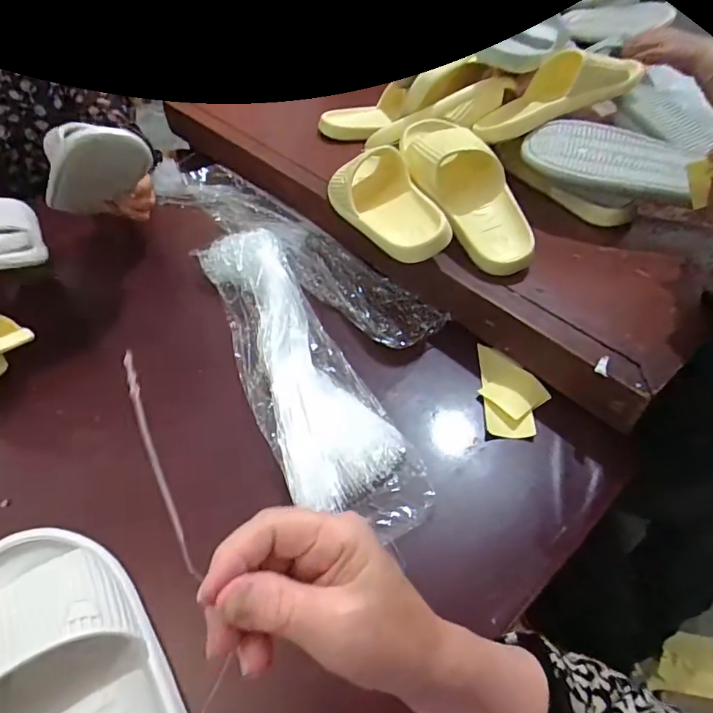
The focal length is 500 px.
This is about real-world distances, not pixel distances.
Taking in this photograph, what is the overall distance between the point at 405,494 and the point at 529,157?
1.605 ft

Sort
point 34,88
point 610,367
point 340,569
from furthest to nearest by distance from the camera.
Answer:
point 34,88 → point 610,367 → point 340,569

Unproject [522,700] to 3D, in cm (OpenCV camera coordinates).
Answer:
(9.4, 19.5, 28.2)

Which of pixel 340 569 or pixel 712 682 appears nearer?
pixel 340 569

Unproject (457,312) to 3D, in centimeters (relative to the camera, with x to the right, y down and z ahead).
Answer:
(12.7, -5.5, 62.7)

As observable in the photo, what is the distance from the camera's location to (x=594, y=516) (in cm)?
49.8

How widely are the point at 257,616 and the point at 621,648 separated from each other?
116.1cm

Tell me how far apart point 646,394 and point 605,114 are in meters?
0.543

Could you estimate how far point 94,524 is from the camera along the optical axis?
0.533m

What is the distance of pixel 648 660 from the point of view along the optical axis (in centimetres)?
103.1

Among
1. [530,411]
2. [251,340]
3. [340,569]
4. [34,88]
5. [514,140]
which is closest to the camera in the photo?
[340,569]

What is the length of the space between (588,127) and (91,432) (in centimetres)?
73.8

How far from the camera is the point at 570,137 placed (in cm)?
68.2

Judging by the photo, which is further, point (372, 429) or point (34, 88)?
point (34, 88)

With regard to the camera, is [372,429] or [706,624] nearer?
[372,429]

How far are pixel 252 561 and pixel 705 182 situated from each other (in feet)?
1.907

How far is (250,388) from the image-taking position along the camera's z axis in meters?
0.573

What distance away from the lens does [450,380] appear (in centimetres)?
59.3

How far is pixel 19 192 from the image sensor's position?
925mm

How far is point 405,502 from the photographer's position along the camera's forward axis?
1.624ft

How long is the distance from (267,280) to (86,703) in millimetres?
476

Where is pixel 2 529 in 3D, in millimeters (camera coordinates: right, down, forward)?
(-344, 168, 482)

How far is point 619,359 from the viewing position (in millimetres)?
503
